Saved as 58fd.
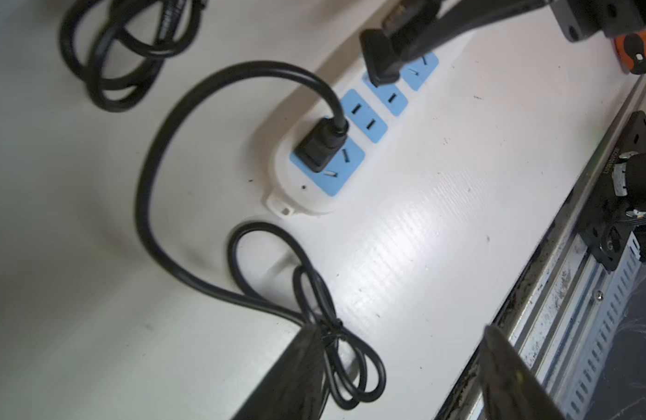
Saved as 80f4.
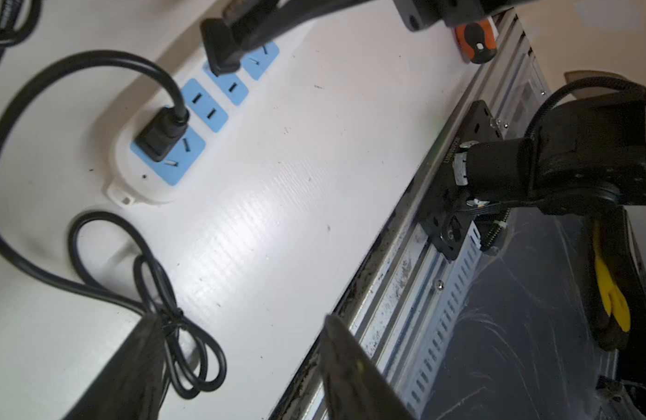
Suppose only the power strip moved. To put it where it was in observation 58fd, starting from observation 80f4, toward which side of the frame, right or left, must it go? right
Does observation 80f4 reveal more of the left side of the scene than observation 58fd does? no
